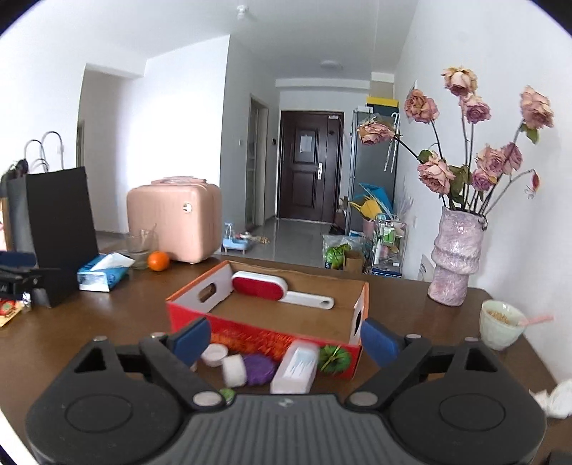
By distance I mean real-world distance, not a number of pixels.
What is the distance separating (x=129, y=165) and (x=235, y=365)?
3.747 meters

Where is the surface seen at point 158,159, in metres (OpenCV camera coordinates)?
(-1.648, -1.255, 2.932)

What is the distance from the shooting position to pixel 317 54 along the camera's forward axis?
278.2cm

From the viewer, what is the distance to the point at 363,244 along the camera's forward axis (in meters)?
2.697

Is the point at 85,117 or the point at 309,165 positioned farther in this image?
the point at 309,165

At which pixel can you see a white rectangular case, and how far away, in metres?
[295, 367], 0.304 metres

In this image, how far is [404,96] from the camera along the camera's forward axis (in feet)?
7.277

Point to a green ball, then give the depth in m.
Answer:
[334,360], 0.349 m

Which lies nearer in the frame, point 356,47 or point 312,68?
point 356,47

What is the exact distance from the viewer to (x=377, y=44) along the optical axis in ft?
6.922

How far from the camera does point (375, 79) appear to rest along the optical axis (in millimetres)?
2989

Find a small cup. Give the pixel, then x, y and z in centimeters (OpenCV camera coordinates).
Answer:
(499, 324), at (40.2, 12.5, 37.5)

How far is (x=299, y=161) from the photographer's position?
4.720m

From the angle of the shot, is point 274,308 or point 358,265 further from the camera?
point 358,265

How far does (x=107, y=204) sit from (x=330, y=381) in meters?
4.279

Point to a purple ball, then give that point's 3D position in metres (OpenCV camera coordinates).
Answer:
(259, 368), at (-0.040, 0.156, 0.353)

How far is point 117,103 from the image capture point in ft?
9.185

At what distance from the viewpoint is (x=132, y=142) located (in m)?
2.941

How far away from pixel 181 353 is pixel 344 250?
104.40 inches

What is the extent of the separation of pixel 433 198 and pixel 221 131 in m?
2.313

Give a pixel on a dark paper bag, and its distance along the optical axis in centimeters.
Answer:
[61,222], 48.4 centimeters

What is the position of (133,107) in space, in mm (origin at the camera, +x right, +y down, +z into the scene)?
(-2119, -2078, 2772)
